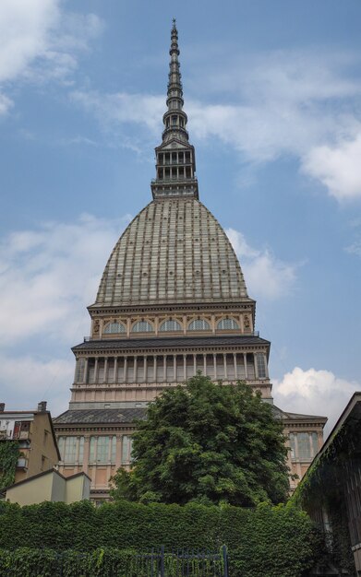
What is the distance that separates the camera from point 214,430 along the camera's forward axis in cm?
3170

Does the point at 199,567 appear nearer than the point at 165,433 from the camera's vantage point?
Yes

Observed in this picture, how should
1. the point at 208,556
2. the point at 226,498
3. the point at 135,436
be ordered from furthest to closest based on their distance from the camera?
the point at 135,436 > the point at 226,498 > the point at 208,556

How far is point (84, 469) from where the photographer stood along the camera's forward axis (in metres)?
62.1

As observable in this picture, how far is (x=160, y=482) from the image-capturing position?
3112 centimetres

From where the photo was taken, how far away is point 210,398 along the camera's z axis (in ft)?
109

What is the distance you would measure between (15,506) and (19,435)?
16.1 meters

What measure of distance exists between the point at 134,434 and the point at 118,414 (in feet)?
111

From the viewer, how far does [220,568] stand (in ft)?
68.8

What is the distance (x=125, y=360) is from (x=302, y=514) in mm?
53972

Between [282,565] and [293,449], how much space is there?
42.2m

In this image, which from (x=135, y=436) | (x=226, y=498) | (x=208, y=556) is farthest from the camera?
(x=135, y=436)

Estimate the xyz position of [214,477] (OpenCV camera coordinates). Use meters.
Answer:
(1.77, 9.84, 29.55)

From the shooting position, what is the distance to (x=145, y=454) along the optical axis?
107 ft

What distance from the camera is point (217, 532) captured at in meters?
23.0

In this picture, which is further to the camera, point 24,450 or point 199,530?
point 24,450

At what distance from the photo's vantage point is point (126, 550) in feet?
68.9

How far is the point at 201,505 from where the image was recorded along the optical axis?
945 inches

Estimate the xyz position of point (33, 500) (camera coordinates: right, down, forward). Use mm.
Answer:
(-7599, 10968, 29500)

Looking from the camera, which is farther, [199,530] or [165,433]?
[165,433]

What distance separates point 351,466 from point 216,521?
630 centimetres

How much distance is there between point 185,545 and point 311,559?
515cm

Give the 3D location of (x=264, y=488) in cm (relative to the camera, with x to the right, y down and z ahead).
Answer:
(470, 1124, 3189)
